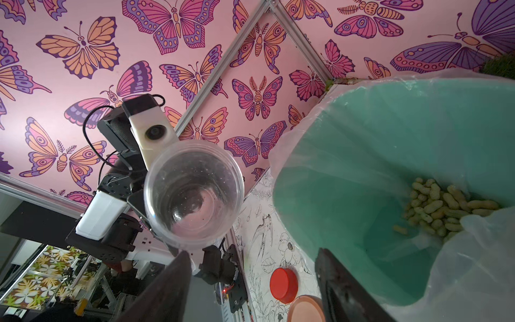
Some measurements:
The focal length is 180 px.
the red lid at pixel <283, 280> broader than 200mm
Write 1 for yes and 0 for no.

0

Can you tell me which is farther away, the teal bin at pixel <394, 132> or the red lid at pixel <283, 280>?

My answer is the red lid.

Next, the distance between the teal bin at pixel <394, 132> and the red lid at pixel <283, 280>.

Around 0.395m, point to point.

